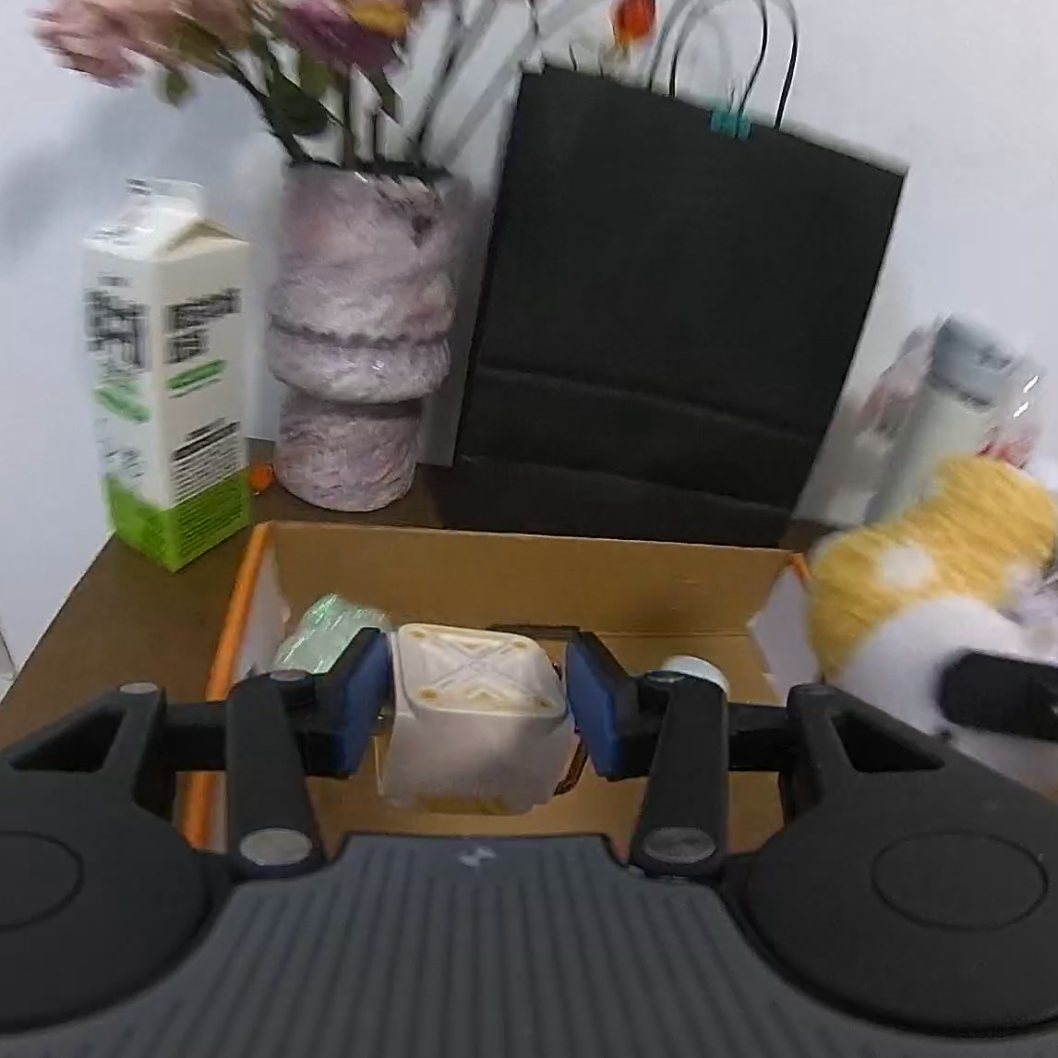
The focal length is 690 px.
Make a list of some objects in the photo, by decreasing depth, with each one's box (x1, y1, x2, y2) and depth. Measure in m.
black paper bag: [441, 66, 904, 545], 0.417 m
brown cardboard box: [184, 522, 789, 850], 0.415 m
gray stone vase: [265, 164, 467, 511], 0.404 m
white bottle: [866, 317, 1016, 523], 0.385 m
green white milk carton: [84, 180, 250, 571], 0.316 m
clear plastic bag: [271, 593, 391, 674], 0.313 m

